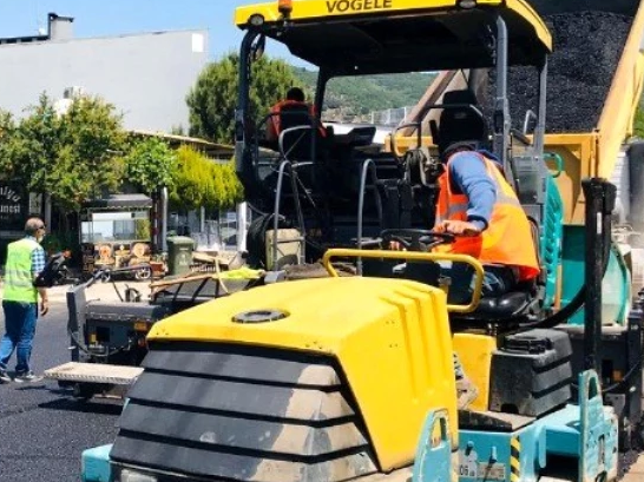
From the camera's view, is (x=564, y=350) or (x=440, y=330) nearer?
(x=440, y=330)

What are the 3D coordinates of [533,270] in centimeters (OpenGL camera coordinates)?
(82, -12, -470)

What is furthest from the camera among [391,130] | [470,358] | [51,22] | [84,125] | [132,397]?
[51,22]

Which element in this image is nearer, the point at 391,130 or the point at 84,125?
the point at 391,130

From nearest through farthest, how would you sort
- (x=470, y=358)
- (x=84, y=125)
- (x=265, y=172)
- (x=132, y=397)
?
(x=132, y=397) → (x=470, y=358) → (x=265, y=172) → (x=84, y=125)

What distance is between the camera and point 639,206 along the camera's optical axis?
10944 millimetres

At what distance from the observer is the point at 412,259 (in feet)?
14.2

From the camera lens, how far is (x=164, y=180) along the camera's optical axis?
24.9m

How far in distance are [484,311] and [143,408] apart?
161 cm

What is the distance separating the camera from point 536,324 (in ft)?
16.4

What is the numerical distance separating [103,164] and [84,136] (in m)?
0.83

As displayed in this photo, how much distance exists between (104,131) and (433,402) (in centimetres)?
2036

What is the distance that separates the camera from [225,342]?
3418 millimetres

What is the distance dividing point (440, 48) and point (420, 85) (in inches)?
126

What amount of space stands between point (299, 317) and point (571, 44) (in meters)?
6.89

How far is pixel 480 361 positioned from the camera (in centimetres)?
439

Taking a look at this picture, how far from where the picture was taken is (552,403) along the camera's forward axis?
4.72m

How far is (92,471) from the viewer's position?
3.65 m

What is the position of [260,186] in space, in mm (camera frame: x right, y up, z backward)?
(-305, 266, -5729)

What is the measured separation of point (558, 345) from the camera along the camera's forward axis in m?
4.86

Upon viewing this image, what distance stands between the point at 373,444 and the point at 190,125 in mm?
33578

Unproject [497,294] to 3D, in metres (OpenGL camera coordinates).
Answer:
(0.67, -0.20, -4.60)

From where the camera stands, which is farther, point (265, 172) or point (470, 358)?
point (265, 172)
